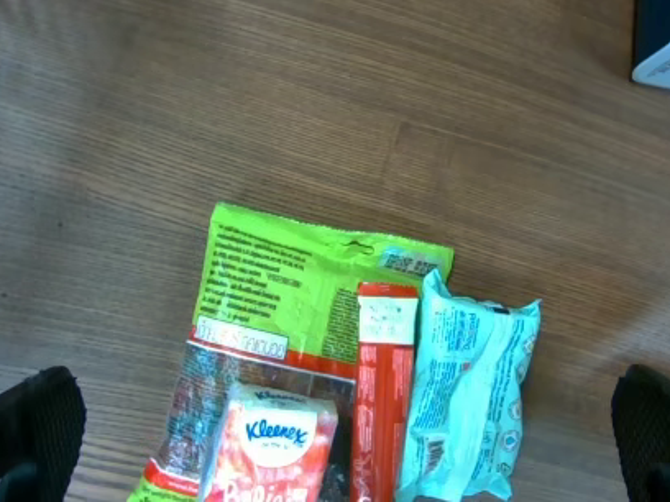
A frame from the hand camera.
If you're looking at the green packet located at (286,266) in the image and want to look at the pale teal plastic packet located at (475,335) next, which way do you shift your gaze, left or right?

right

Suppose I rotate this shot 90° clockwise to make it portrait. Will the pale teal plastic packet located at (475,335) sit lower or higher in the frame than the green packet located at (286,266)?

lower

